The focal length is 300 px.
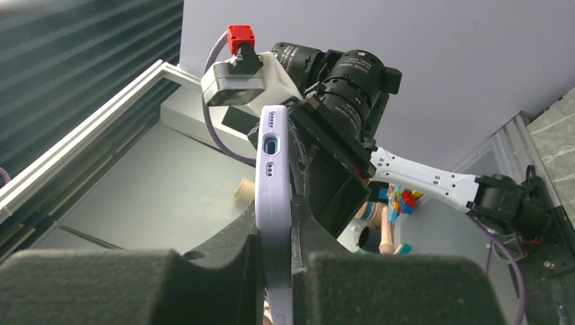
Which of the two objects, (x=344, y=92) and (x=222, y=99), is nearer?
(x=222, y=99)

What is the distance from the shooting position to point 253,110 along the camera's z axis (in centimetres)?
26.7

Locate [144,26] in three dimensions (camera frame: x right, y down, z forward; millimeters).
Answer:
(-1328, -1201, 2603)

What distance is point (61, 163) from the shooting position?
618 millimetres

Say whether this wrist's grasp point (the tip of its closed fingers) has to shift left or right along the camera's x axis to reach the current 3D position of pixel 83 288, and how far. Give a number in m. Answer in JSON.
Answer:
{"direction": "left", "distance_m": 0.017}

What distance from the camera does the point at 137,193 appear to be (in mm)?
2972

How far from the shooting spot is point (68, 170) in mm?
2697

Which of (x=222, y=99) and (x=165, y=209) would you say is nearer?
(x=222, y=99)

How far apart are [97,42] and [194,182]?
1550mm

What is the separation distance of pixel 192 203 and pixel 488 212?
2.911 meters

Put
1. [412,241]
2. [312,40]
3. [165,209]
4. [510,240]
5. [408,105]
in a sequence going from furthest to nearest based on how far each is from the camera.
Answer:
[165,209] → [412,241] → [408,105] → [312,40] → [510,240]

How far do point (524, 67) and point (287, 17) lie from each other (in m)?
0.533

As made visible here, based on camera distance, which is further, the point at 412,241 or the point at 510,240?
the point at 412,241

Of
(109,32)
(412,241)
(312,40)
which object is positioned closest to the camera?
(312,40)

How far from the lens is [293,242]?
86 mm

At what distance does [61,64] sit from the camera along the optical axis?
2.010m

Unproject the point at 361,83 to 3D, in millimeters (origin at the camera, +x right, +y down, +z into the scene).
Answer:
(64, -72, 274)

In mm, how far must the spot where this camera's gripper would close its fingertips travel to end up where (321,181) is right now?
96

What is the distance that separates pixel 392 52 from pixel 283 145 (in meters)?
0.658

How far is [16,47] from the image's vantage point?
168.5 centimetres

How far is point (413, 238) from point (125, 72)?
276.9cm

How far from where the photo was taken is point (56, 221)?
2.660 metres

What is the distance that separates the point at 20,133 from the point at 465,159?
2566 mm

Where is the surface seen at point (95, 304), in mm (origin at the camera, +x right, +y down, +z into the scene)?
(-21, 15, 30)

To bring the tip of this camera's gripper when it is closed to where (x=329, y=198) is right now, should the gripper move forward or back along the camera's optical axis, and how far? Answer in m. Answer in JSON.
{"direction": "forward", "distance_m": 0.093}

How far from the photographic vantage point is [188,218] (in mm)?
2947

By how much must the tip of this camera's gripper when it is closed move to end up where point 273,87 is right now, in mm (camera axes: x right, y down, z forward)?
(-10, -79, 91)
